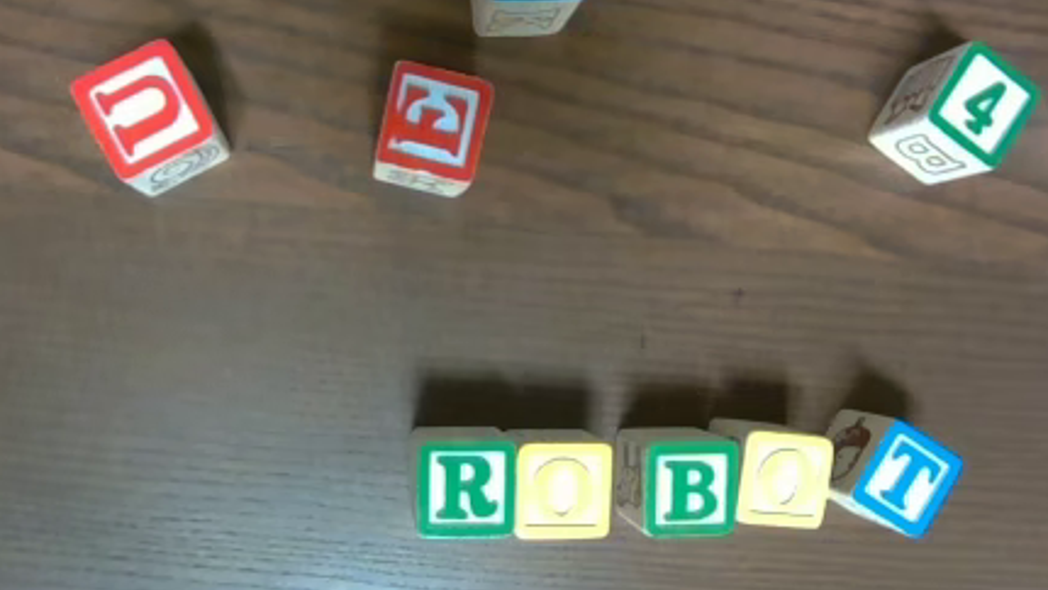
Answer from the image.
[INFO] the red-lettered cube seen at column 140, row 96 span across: 3.1 cm.
